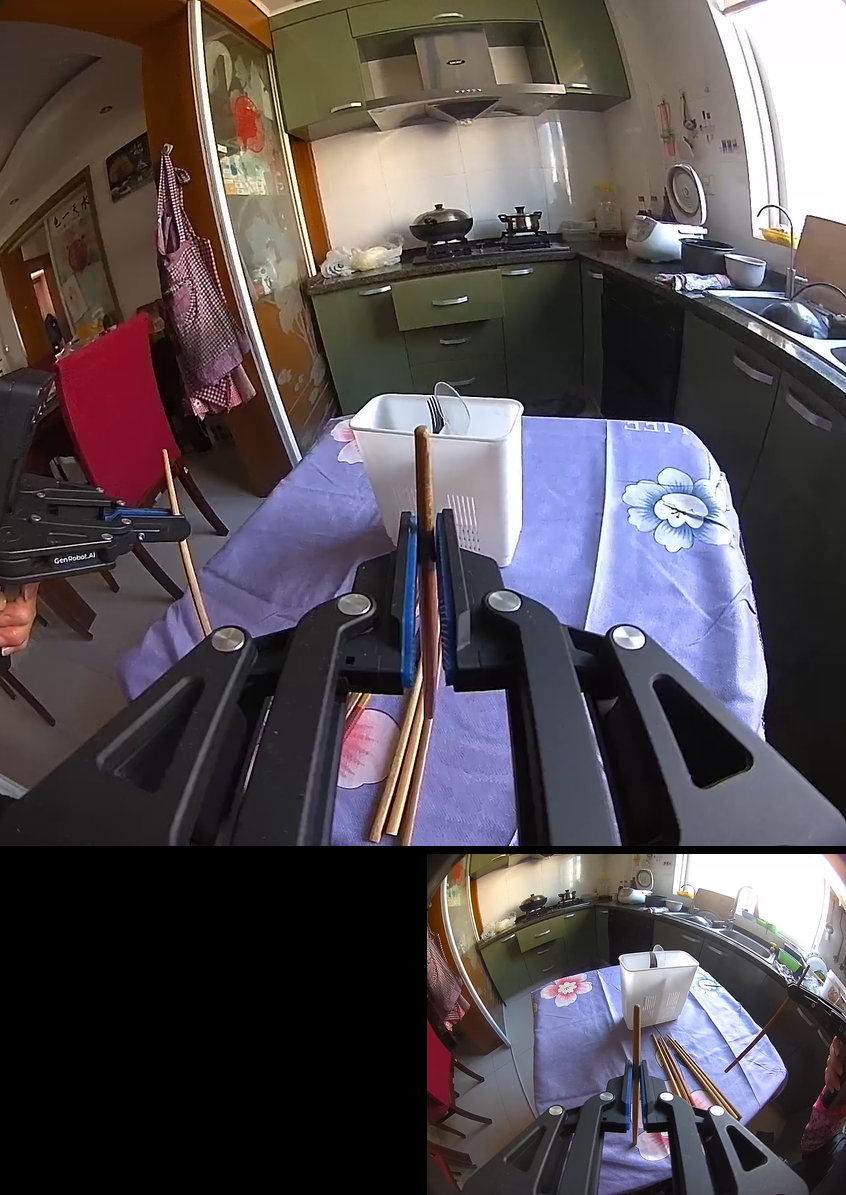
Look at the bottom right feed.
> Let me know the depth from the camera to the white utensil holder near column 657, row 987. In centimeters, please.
about 28.2 cm
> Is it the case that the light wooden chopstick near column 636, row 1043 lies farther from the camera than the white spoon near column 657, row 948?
nope
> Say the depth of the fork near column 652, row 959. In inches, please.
about 11.3 in
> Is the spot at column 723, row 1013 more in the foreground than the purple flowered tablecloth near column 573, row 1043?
nope
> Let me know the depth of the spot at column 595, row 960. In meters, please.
about 1.862 m
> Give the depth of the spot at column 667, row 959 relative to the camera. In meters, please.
about 0.303 m
